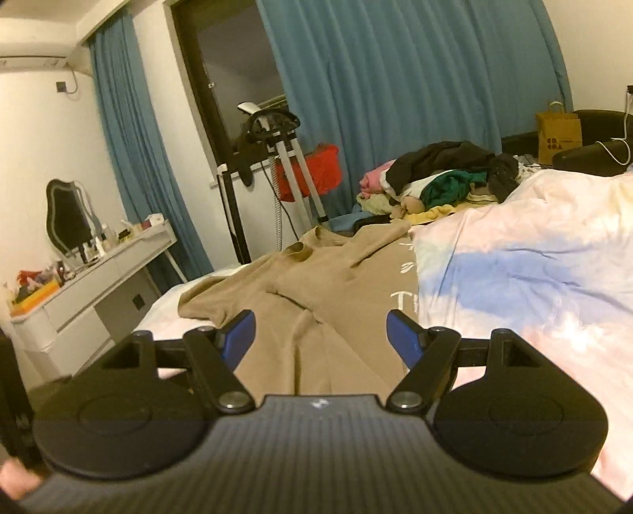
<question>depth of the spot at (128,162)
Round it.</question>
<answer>about 1.7 m</answer>
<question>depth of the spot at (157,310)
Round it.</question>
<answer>about 0.6 m</answer>
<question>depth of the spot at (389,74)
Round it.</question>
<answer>about 1.4 m</answer>
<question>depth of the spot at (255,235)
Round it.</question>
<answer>about 1.9 m</answer>
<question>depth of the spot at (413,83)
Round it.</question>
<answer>about 1.4 m</answer>
